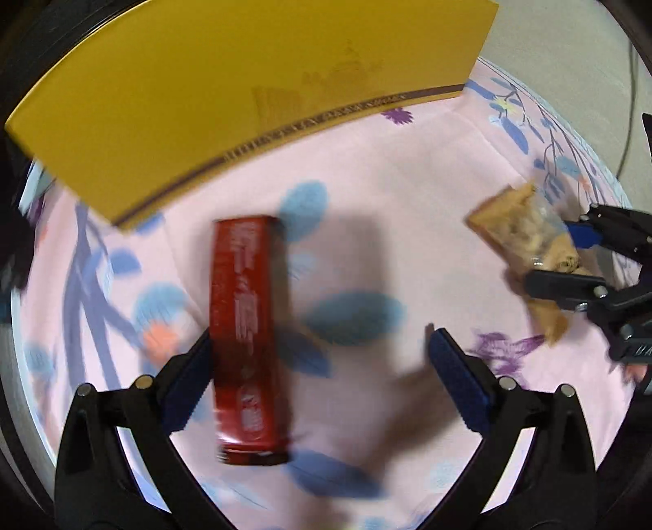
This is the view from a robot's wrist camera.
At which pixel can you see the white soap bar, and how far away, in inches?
not in frame

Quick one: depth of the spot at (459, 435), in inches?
3.6

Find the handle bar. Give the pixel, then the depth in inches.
not in view

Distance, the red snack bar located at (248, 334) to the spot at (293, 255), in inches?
1.8

